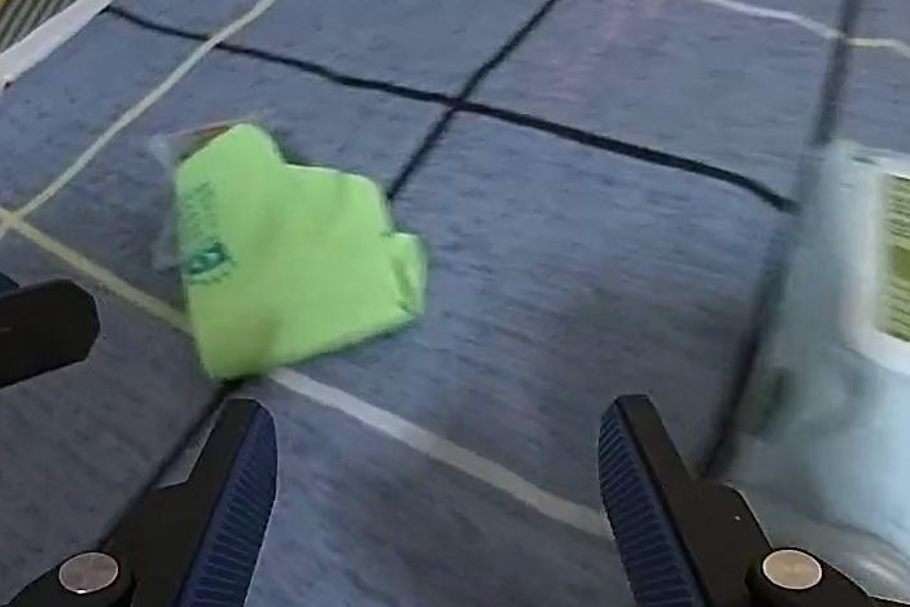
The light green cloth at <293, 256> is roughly nine centimetres across.
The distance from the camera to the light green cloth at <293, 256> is thirty-one centimetres.
